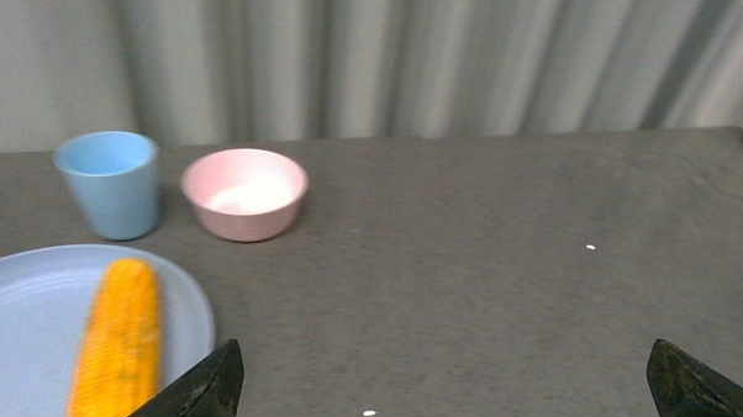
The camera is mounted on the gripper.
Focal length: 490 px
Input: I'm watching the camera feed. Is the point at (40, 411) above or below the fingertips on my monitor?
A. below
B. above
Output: A
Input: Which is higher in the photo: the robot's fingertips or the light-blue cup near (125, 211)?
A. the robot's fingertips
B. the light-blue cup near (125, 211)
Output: B
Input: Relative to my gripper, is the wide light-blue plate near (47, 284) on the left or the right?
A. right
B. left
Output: B
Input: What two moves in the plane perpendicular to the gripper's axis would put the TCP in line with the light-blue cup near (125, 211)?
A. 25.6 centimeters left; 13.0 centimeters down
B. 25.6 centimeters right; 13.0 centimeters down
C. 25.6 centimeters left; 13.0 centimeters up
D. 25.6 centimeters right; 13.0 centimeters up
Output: A
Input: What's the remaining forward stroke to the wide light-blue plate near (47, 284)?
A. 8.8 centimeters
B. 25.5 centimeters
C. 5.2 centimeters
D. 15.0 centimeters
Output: B
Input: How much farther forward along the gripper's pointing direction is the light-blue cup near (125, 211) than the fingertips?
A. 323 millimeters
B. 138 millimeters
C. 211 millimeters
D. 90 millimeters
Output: A
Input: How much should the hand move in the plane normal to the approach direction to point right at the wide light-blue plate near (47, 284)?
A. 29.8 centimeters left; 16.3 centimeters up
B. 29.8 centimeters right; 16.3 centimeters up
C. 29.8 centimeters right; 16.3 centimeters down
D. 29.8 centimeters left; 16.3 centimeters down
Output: D
